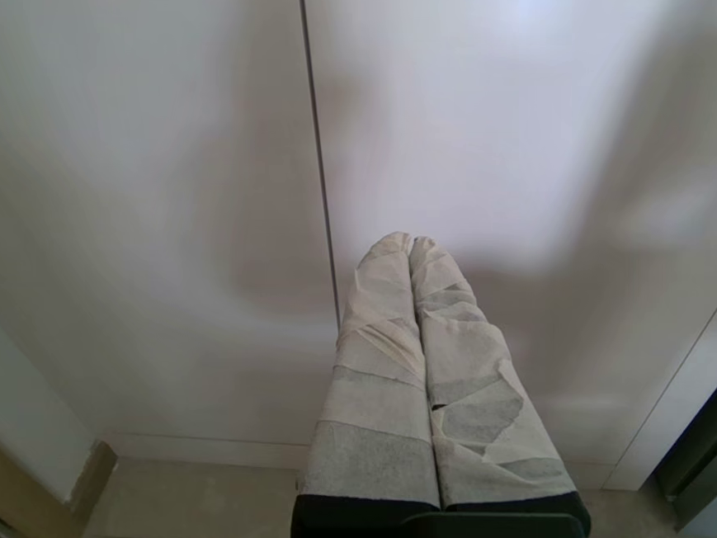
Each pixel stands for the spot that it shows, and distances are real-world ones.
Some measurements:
1. Give an estimate of the distance between the spot at column 573, row 295 and the spot at column 40, row 310.
67.1 cm.
2. How much more distant than the spot at column 346, row 47 is the spot at column 40, row 310?
26.7 cm.
3. Tell me how far into the scene the spot at column 713, row 527 sits, measured from the camera.
89.4 cm.
4. So how far away from us is the spot at column 96, row 361 in this picture?
78.2 cm.
